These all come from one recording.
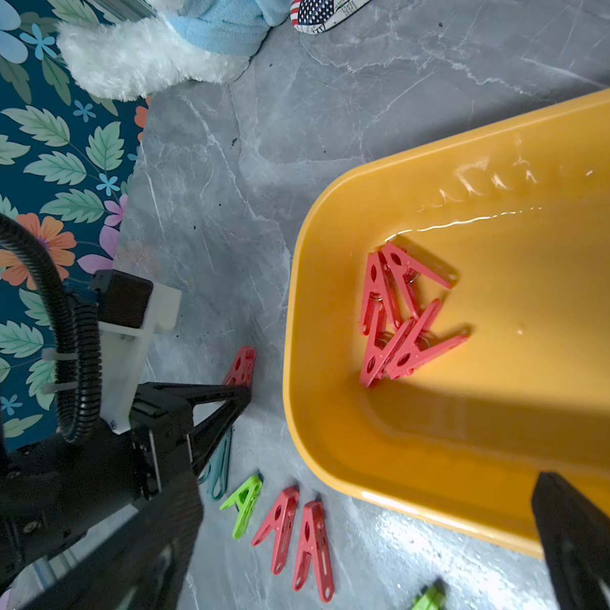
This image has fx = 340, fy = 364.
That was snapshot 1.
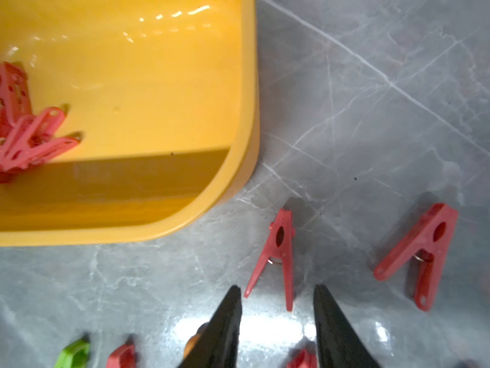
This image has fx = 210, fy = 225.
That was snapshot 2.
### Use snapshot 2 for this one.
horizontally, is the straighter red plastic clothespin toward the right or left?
left

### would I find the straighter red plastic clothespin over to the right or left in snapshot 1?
right

